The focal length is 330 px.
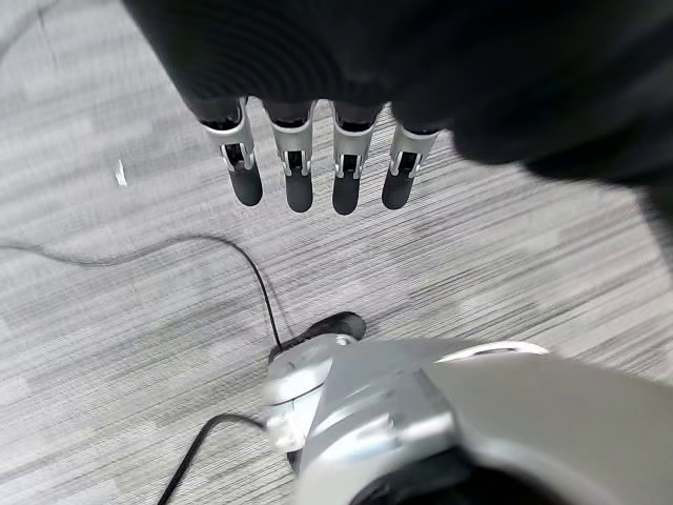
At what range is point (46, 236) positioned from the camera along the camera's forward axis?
585 millimetres

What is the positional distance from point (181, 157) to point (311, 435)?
2.035ft

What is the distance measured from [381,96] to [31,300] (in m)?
0.745

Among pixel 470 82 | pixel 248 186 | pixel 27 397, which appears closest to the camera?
pixel 470 82

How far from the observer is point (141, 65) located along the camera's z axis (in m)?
0.626

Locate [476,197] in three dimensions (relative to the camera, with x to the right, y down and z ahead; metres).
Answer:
(0.275, -0.152, 0.657)

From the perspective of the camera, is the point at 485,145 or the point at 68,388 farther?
the point at 68,388

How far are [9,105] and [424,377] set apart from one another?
2.866ft

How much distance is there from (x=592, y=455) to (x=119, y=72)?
84.3 cm

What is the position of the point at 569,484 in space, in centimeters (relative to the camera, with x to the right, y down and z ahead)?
(6.0, 5.5, 8.5)

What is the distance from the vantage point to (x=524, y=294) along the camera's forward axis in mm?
649

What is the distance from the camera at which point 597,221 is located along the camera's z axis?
0.680 m

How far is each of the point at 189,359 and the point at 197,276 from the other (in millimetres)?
148

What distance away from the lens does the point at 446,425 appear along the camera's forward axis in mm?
111

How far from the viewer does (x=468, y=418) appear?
10.9cm

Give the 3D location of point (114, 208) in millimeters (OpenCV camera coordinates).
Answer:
(-412, -117, 598)

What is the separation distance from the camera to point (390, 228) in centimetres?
63.5

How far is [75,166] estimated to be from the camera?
60.1 cm

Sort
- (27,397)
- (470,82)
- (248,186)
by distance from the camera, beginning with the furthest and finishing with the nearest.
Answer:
1. (27,397)
2. (248,186)
3. (470,82)

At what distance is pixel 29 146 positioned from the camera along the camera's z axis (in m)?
0.598

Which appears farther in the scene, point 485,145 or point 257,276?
point 257,276

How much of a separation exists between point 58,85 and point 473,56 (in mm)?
841

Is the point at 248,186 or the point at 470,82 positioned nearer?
the point at 470,82
